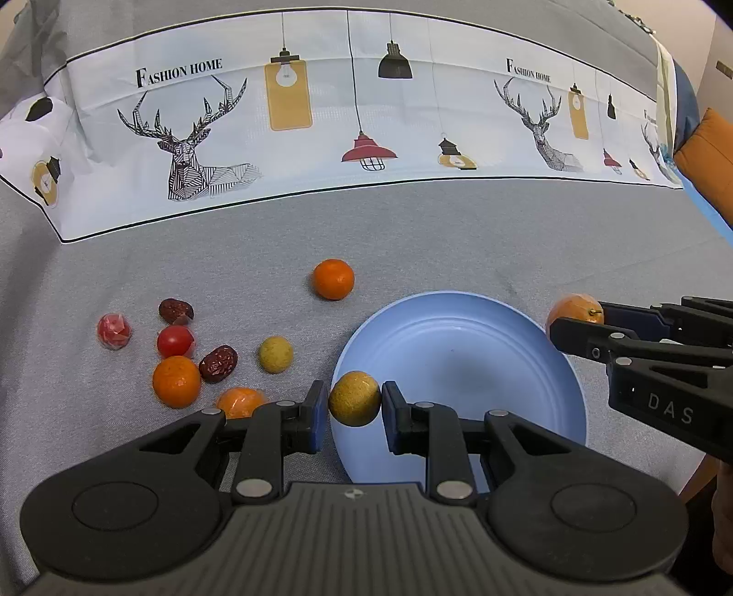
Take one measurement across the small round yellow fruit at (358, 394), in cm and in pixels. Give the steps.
Actual span ≈ 2.4 cm
Endpoints: (341, 423), (370, 376)
Apparent span = √((370 − 341)² + (423 − 376)²) = 55 px
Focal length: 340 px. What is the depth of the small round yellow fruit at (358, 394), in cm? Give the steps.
Depth = focal length × actual span ÷ apparent span = 340 × 2.4 ÷ 55 = 14.8 cm
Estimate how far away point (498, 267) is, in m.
0.342
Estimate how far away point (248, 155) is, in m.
0.413
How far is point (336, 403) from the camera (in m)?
0.140
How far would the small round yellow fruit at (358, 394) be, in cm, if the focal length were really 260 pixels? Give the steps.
Depth = focal length × actual span ÷ apparent span = 260 × 2.4 ÷ 55 = 11.3 cm
